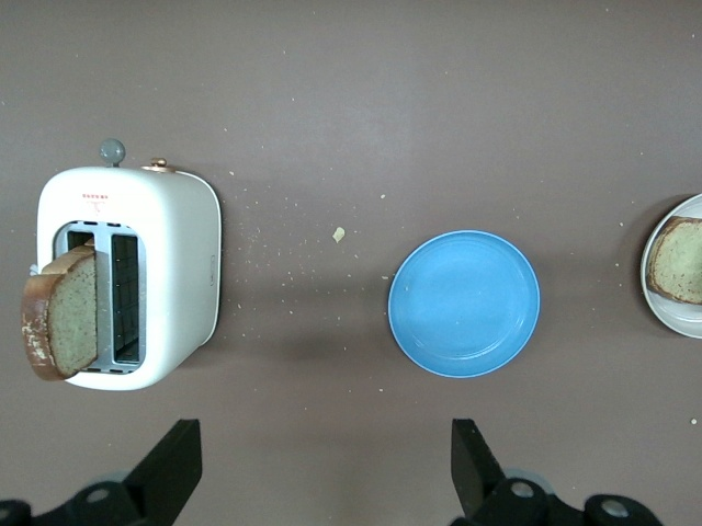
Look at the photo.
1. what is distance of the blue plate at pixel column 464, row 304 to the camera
57.0 centimeters
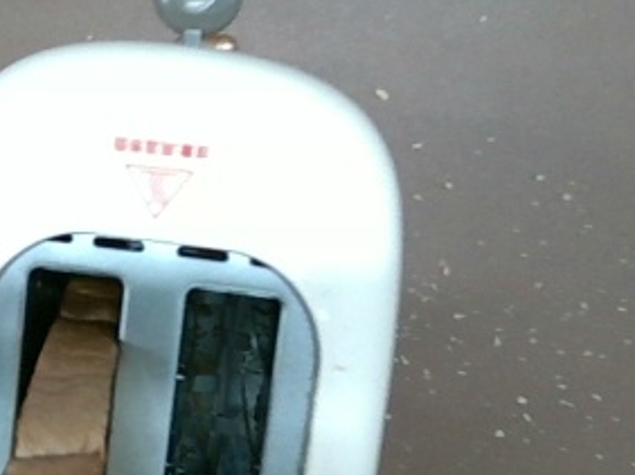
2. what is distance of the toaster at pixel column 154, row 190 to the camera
21.8 centimeters
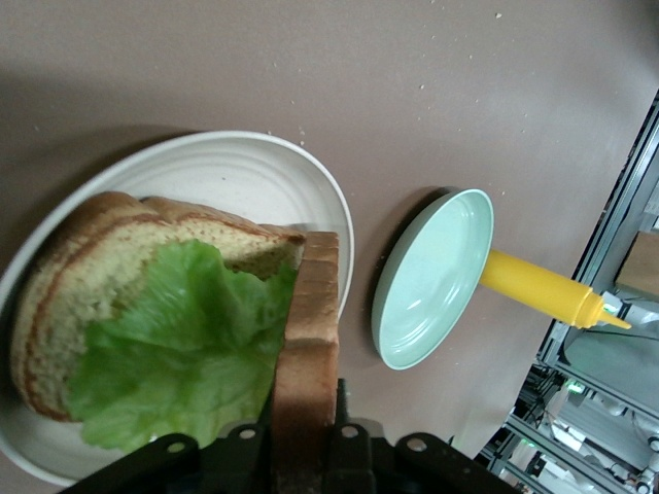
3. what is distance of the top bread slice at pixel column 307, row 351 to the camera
13.4 centimeters
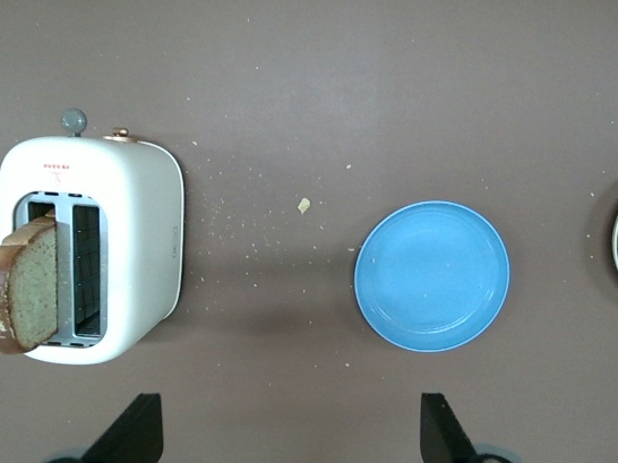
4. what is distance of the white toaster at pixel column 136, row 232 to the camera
42.6 centimeters
